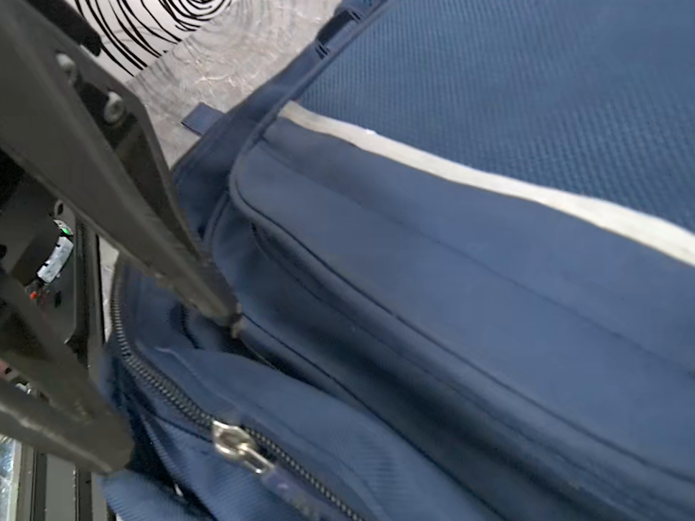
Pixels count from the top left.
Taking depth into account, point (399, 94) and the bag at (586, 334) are 0.12 m apart.
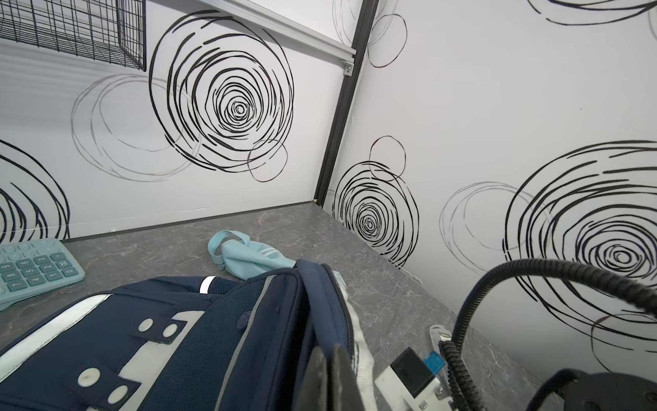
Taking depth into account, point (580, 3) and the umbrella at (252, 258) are 0.67 m apart.
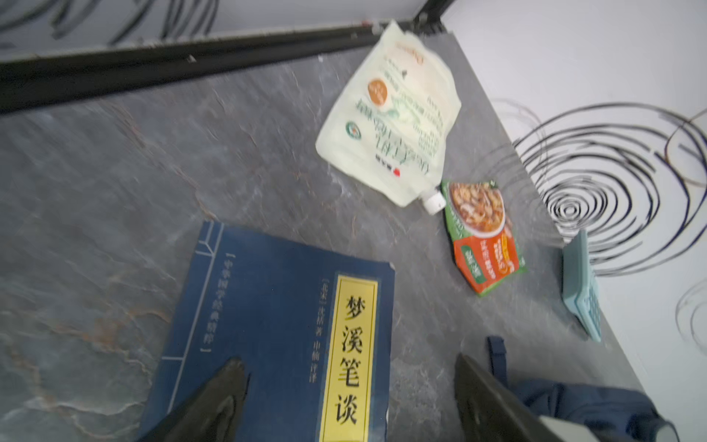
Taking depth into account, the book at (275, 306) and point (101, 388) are 0.08 m apart.
